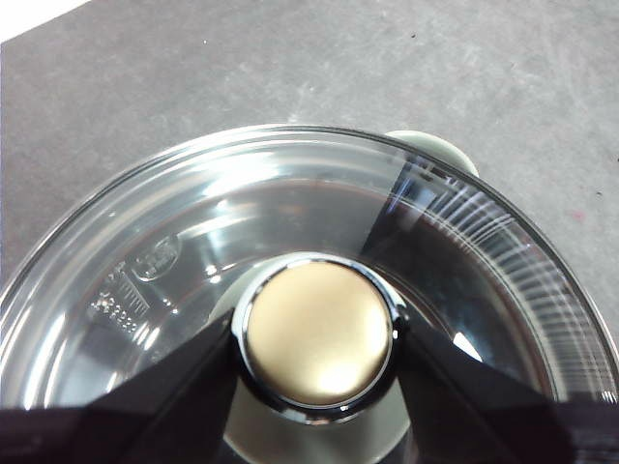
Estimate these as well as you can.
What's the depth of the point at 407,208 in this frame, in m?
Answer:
0.194m.
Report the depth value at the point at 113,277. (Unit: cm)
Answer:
18.3cm.
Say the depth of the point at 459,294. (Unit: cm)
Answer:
20.1cm.
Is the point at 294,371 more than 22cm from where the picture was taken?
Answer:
No.
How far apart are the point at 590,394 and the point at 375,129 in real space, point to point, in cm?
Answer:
30.0cm.
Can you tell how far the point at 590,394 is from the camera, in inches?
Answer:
6.9in.
